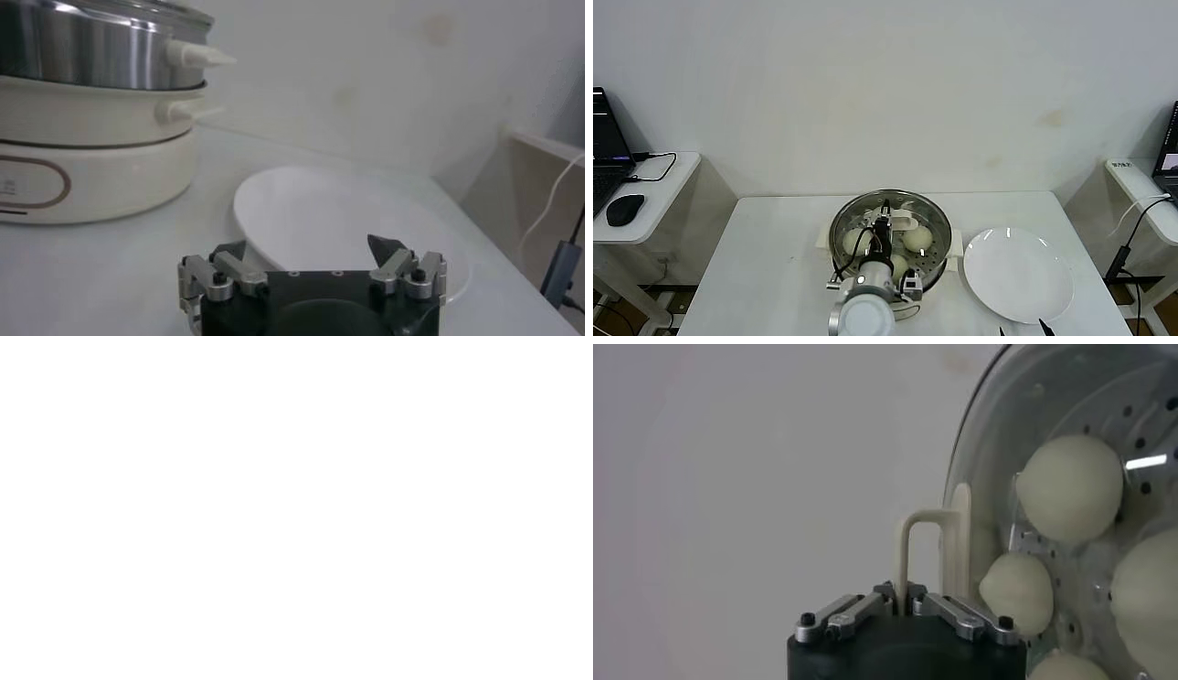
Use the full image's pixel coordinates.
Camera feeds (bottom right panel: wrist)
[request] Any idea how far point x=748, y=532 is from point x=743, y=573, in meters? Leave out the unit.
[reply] 0.074
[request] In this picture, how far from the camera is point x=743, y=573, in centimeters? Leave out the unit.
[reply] 54.1
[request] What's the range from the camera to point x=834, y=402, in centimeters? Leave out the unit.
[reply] 55.1
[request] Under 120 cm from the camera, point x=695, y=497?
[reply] Yes
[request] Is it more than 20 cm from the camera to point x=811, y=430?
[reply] Yes
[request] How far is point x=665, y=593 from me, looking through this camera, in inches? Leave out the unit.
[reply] 21.3
